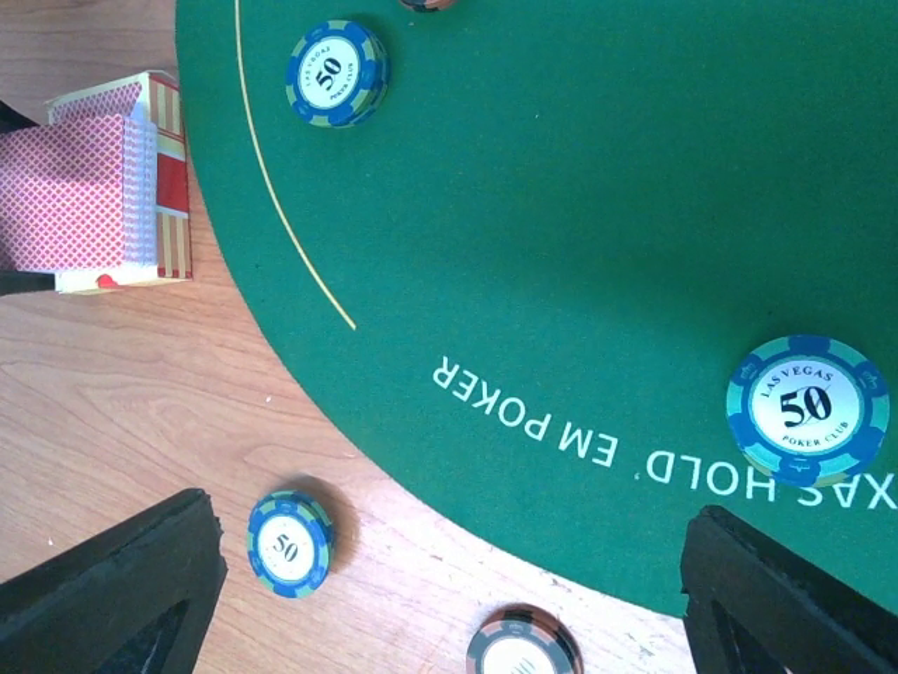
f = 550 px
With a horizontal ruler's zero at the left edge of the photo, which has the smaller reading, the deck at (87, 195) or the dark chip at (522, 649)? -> The deck.
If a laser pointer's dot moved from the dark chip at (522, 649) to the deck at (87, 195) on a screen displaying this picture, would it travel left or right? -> Left.
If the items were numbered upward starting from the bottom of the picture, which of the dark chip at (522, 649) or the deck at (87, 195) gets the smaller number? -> The dark chip.
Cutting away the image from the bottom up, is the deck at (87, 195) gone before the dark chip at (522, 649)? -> No.
